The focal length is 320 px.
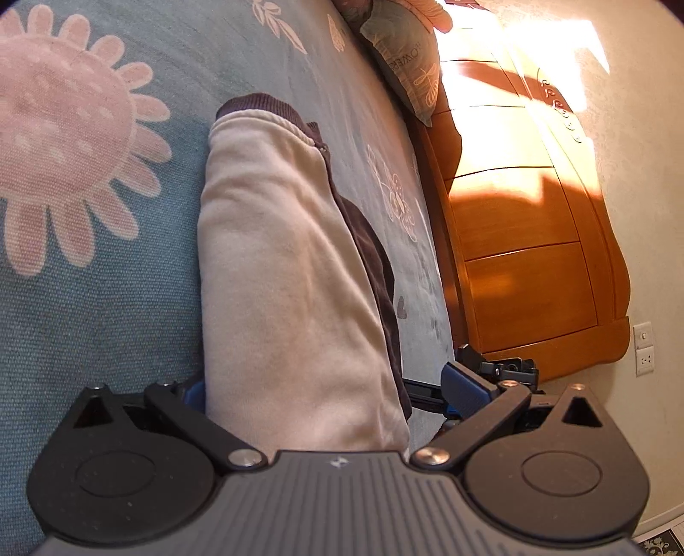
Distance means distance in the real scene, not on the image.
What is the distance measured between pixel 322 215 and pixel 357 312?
0.062 m

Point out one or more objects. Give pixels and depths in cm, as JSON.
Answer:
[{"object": "folded cream-and-brown garment", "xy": [294, 277], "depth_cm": 14.0}, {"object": "teal bedspread", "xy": [106, 321], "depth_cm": 9.7}]

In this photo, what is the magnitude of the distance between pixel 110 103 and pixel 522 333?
932mm

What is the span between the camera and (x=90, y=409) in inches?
2.66

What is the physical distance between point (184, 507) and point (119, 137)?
14.7cm

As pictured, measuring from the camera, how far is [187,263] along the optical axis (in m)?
0.139

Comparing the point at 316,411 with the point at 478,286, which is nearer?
the point at 316,411

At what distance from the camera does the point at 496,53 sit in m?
0.932

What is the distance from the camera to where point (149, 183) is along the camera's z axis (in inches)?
4.90

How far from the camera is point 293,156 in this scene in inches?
6.22

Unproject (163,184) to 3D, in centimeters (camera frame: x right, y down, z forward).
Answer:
(-8.5, -5.0, 13.2)

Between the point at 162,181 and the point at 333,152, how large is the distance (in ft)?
0.775

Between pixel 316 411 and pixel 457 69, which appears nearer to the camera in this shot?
pixel 316 411

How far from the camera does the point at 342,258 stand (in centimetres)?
19.2

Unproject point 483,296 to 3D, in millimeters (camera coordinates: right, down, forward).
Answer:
(402, 22, 822)

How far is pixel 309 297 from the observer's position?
5.99 inches

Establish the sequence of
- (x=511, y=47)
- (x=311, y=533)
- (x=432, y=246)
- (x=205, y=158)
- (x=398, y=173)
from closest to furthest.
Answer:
1. (x=311, y=533)
2. (x=205, y=158)
3. (x=398, y=173)
4. (x=432, y=246)
5. (x=511, y=47)

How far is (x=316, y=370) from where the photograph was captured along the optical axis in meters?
0.155
